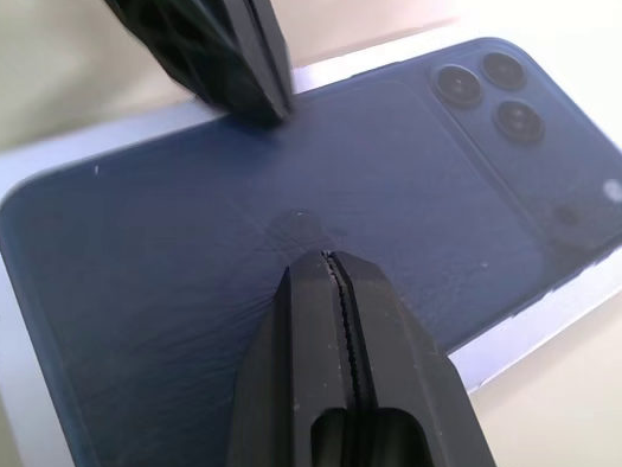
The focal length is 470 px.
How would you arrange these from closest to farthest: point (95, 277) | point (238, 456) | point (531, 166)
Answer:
1. point (238, 456)
2. point (95, 277)
3. point (531, 166)

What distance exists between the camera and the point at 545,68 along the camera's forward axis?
0.174 m

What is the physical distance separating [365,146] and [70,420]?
90 mm

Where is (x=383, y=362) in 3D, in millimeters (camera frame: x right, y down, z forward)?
(10, 17, 64)

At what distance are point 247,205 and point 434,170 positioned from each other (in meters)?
0.051

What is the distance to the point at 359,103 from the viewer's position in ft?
0.427

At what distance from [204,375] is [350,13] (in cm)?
15.0

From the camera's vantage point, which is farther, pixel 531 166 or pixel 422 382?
pixel 531 166

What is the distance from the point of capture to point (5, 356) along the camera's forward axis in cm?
8.3

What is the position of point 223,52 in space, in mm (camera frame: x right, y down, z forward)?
(-21, -44, 113)

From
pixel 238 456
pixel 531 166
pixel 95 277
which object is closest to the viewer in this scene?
pixel 238 456

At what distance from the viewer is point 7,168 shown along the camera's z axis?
4.03 inches

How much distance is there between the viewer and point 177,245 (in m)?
0.098

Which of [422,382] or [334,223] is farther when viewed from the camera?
[334,223]

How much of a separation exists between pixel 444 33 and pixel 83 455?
166mm

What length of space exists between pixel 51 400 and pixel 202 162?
0.195ft

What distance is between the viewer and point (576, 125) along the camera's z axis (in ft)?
0.488

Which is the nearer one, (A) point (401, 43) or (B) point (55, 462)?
(B) point (55, 462)

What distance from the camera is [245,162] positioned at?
11.3 centimetres

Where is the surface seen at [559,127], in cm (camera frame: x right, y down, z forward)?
(7.6, -3.2, 14.6)

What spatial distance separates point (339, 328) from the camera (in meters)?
0.071

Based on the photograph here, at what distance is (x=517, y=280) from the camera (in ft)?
0.370
